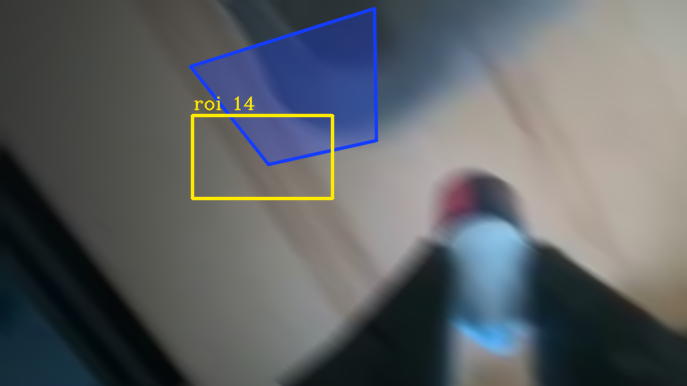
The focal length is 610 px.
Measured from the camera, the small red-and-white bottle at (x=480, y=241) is 3.8 inches away.
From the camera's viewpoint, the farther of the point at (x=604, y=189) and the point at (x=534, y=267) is the point at (x=604, y=189).
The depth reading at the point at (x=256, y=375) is 10.4 inches.
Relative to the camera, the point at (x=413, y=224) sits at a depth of 9.8 inches.
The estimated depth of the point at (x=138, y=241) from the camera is 9.9 inches.
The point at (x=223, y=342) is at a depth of 10.3 inches.
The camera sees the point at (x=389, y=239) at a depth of 9.8 inches.
